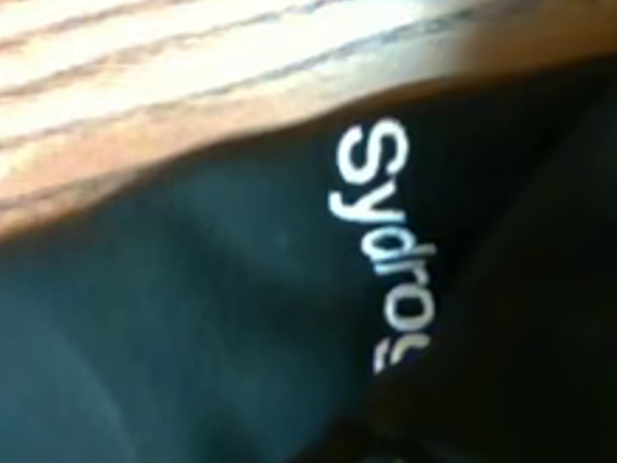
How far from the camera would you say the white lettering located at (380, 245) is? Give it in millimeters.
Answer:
148 mm.
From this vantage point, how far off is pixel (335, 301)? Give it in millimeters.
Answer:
154 mm.
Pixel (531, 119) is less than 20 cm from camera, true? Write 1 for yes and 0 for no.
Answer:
1
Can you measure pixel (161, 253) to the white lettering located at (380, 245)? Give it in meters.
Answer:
0.038 m.
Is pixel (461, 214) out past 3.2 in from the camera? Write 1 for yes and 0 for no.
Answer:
1
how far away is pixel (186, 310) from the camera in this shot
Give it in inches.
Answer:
6.4 in.
